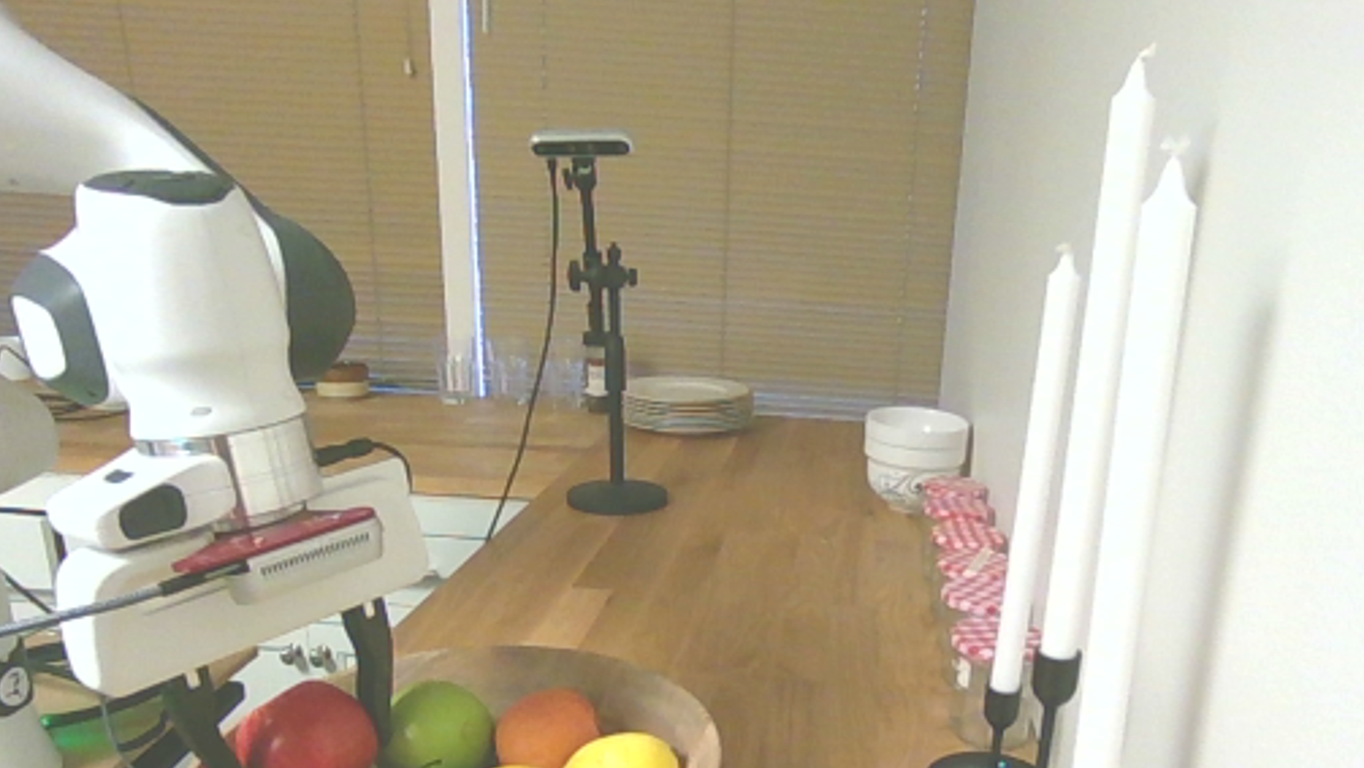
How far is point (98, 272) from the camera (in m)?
0.521
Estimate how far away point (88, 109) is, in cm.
67.5
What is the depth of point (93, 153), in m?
0.688
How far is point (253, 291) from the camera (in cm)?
54.5
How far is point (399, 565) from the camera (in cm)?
66.2
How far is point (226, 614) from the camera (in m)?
0.582
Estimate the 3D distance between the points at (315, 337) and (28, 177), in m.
0.229
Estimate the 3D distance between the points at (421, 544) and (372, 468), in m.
0.056
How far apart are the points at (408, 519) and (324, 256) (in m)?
0.171
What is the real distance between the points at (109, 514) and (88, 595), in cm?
4.3
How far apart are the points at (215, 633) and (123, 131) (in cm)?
35.0
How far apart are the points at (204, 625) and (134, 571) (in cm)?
4.9
